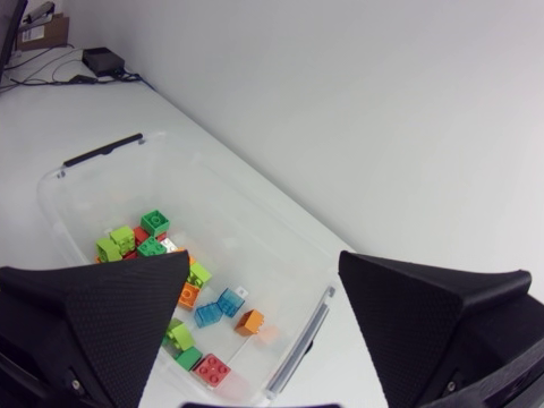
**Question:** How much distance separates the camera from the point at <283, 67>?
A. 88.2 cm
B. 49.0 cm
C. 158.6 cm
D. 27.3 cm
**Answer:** B

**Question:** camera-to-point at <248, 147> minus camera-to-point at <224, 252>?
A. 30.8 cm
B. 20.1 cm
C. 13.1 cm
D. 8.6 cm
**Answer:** A

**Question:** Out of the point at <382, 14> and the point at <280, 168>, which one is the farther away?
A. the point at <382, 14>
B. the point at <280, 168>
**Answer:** B

